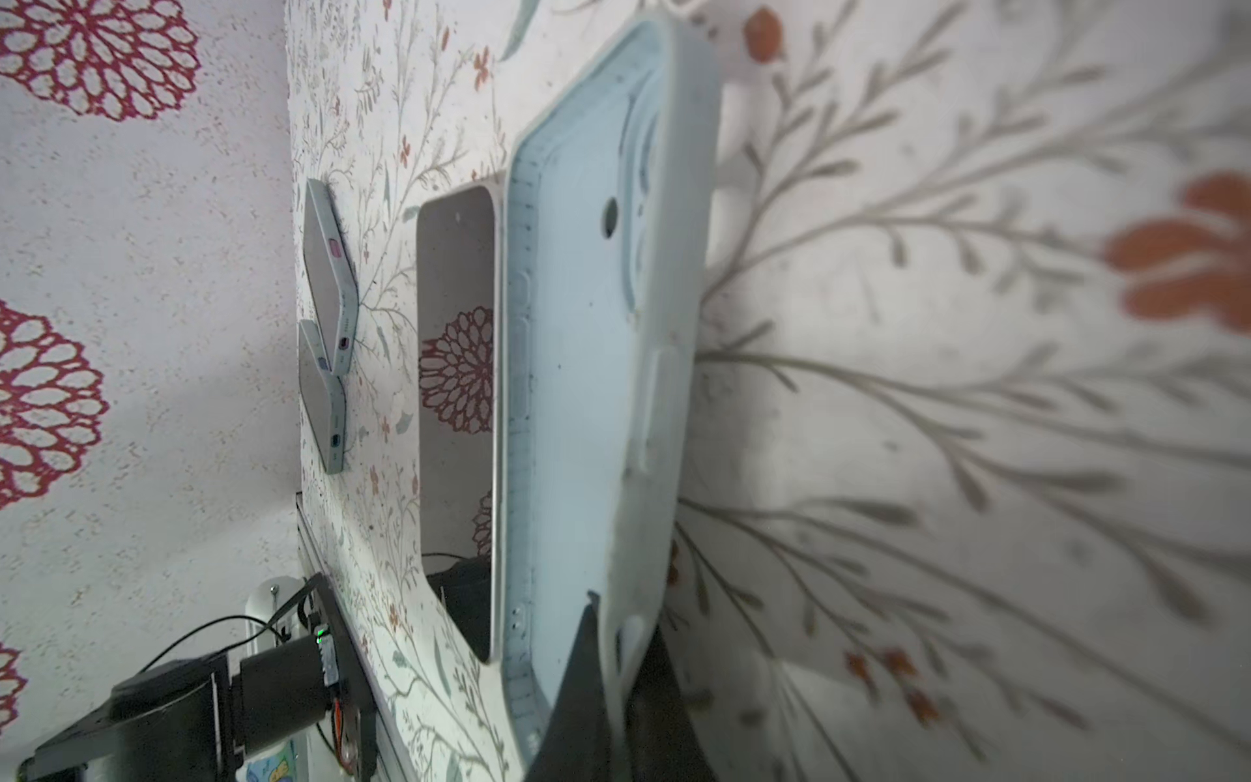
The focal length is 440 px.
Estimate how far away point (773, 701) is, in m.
0.08
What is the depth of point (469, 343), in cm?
15.0
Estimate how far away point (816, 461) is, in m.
0.07
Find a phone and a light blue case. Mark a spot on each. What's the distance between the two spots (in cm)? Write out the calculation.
Phone: at (332, 283), depth ≈ 29.4 cm
Light blue case: at (610, 174), depth ≈ 9.4 cm
Difference in the image plane ≈ 19.4 cm
Depth difference = 29.4 − 9.4 = 20.0 cm
Total distance = √(difference in the image plane² + depth difference²) = √(19.4² + 20.0²) = 27.9 cm
